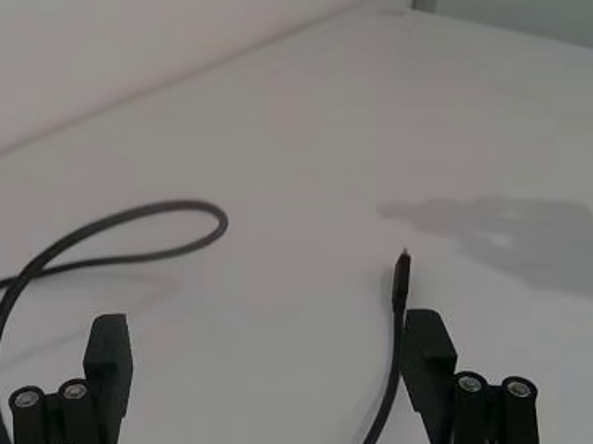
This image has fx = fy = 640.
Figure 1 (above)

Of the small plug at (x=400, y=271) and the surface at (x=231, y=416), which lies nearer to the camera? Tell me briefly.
The surface at (x=231, y=416), by the look of it.

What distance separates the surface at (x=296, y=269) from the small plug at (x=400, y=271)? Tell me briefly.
59 millimetres

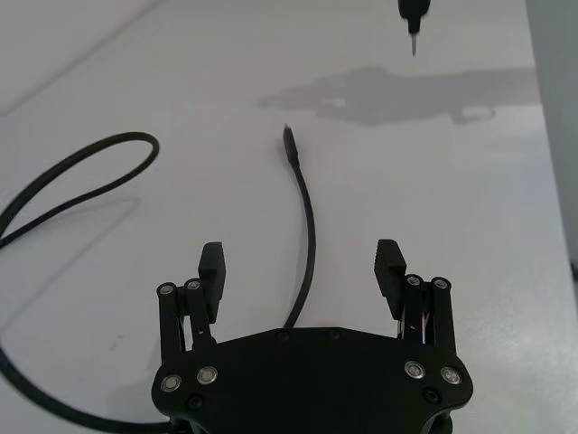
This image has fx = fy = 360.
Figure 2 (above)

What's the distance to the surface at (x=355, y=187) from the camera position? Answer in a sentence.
The surface at (x=355, y=187) sits about 260 millimetres away.

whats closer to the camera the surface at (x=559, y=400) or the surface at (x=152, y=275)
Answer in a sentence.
The surface at (x=559, y=400) is closer to the camera.

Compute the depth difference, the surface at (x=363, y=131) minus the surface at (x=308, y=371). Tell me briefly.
Roughly 200 millimetres.

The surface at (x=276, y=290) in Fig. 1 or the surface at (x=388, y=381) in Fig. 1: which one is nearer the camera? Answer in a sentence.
The surface at (x=388, y=381) in Fig. 1 sits closer.

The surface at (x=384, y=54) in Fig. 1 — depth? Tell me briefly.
About 671 millimetres from the camera.

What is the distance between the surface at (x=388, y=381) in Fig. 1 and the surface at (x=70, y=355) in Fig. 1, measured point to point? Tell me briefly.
About 158 millimetres apart.

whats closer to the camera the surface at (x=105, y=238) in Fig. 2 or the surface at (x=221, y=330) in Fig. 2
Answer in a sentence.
The surface at (x=221, y=330) in Fig. 2 is closer to the camera.

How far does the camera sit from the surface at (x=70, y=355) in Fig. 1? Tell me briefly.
About 310 millimetres from the camera.

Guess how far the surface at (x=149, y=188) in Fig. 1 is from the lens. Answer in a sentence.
It's 444 millimetres away.

